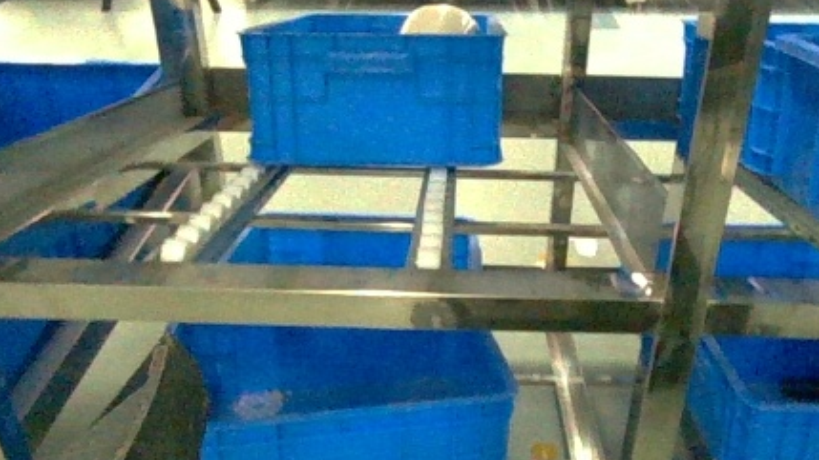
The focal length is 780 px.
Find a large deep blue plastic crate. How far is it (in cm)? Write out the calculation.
Location: (352, 92)
Endpoints: (251, 89), (501, 89)
Size in pixels = 501 - 251 = 250 px
Real size ≈ 30.0 cm
Depth = focal length · real size / size in pixels = 780 · 30.0 / 250 = 93.6 cm
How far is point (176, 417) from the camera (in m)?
0.088
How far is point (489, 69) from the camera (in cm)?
92.1
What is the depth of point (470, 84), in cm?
92.7
